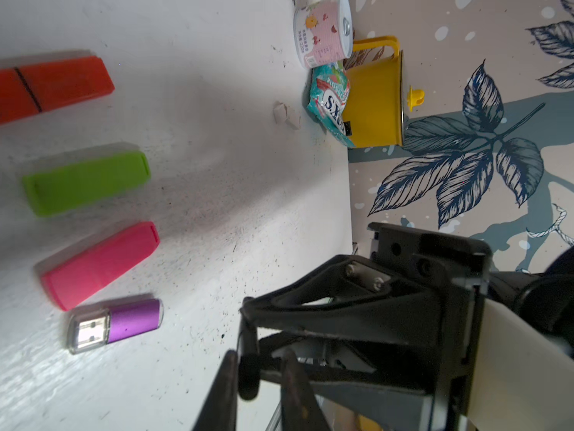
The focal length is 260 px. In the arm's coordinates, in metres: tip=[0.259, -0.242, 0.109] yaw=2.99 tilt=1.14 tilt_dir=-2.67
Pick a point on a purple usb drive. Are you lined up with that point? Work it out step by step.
Purple usb drive: pixel (131, 320)
Going straight down, the gripper lands at: (119, 322)
Error right in the picture: about 0.007 m
Error up in the picture: about -0.001 m
Picture right, in the arm's axes = (cos(yaw), sin(yaw)) = (cos(2.99), sin(2.99)) = (-0.989, 0.151)
Picture up, in the arm's axes = (-sin(yaw), cos(yaw)) = (-0.151, -0.989)
Move = error right * picture right + error up * picture up = 0.007 * (-0.989, 0.151) + (-0.001) * (-0.151, -0.989) = (-0.007, 0.002) m
Goal = tip + move = (0.259, -0.242) + (-0.007, 0.002) = (0.252, -0.240) m
Length of the move = sqrt((-0.007)^2 + 0.002^2) = 0.007 m
Lined up (within 0.02 m)? 0.007 < 0.02, so yes
